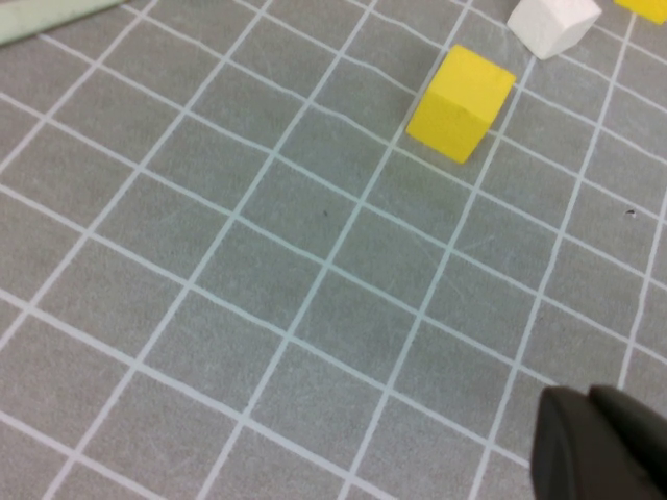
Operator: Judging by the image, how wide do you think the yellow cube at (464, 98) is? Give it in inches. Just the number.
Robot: 1.4
